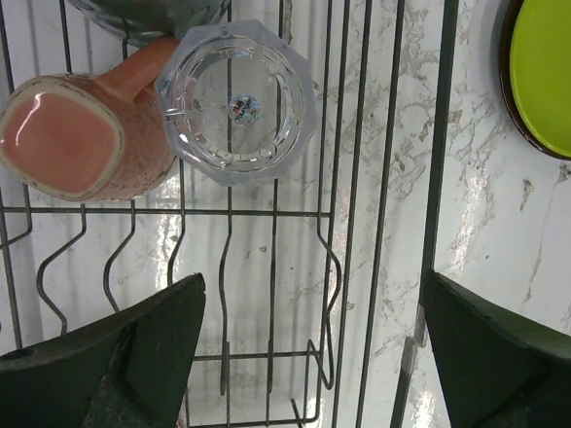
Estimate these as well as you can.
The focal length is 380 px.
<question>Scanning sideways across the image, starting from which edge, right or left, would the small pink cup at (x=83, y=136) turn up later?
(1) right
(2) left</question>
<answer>(1)</answer>
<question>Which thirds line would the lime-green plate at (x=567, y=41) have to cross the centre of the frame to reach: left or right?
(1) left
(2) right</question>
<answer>(1)</answer>
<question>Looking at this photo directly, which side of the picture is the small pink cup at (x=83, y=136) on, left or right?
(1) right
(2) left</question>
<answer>(2)</answer>
